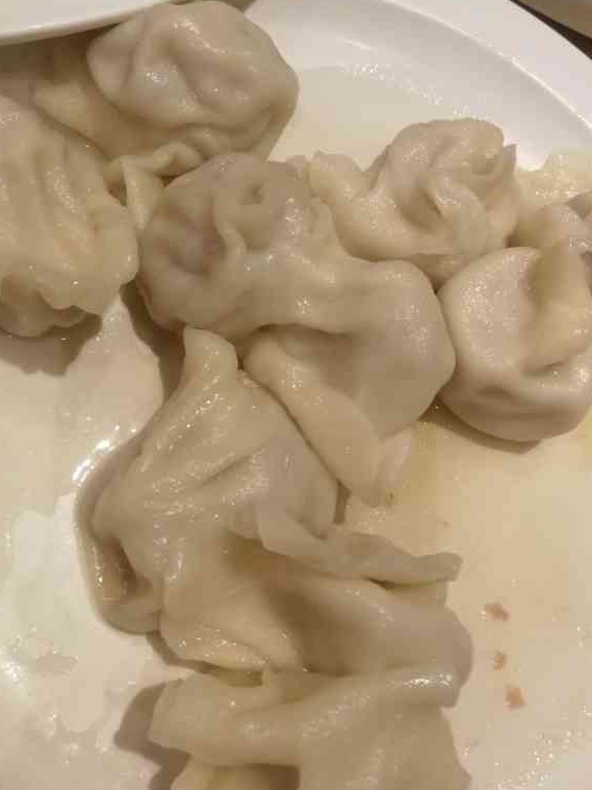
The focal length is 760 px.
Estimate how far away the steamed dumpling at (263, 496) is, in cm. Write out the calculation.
Opposite edges: (170, 395), (464, 678)
Physical span ≈ 9.1 cm
Span in pixels = sqrt((464 - 170)^2 + (678 - 395)^2) = 408 px
Distance from the camera = focal length * physical span / span in pixels = 760 * 9.1 / 408 = 17.0 cm
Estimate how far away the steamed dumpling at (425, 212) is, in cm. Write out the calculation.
Opposite edges: (309, 182), (517, 182)
Physical span ≈ 6.0 cm
Span in pixels = 517 - 309 = 208 px
Distance from the camera = focal length * physical span / span in pixels = 760 * 6.0 / 208 = 21.9 cm
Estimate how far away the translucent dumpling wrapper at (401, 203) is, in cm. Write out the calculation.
Opposite edges: (311, 186), (517, 186)
Physical span ≈ 6.0 cm
Span in pixels = 517 - 311 = 206 px
Distance from the camera = focal length * physical span / span in pixels = 760 * 6.0 / 206 = 22.1 cm
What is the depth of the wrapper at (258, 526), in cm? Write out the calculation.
Opposite edges: (169, 396), (466, 676)
Physical span ≈ 9.1 cm
Span in pixels = sqrt((466 - 169)^2 + (676 - 396)^2) = 408 px
Distance from the camera = focal length * physical span / span in pixels = 760 * 9.1 / 408 = 17.0 cm
